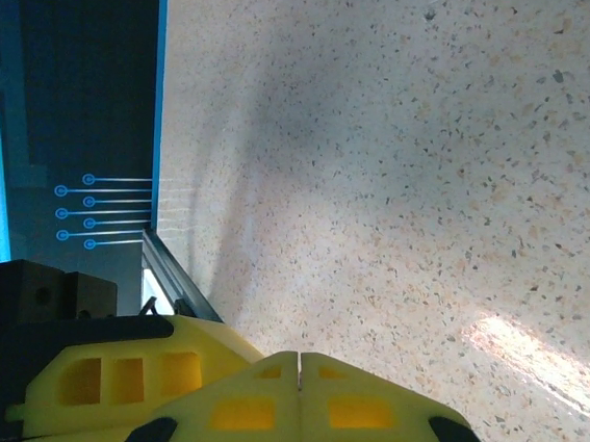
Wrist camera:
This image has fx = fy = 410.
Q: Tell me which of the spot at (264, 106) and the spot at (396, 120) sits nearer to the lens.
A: The spot at (396, 120).
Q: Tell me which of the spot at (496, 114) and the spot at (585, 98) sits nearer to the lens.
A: The spot at (585, 98).
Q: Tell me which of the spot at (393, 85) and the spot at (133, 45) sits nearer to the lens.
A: The spot at (393, 85).
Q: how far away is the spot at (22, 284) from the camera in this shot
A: Approximately 13.0 cm.
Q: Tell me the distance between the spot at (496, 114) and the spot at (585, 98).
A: Approximately 3.3 cm.
